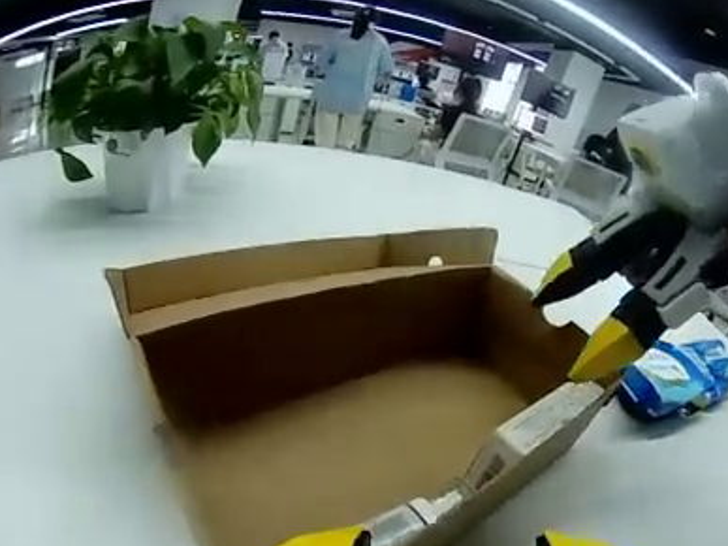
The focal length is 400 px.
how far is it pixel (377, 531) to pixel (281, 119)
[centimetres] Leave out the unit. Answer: 343.8
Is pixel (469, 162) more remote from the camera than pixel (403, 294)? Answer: Yes
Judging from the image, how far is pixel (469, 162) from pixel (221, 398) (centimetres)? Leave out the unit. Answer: 272.8
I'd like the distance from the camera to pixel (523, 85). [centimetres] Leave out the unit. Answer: 308.5
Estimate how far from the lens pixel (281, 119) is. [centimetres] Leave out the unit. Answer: 319.3
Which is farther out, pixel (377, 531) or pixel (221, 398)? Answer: pixel (221, 398)
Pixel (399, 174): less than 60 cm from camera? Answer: No
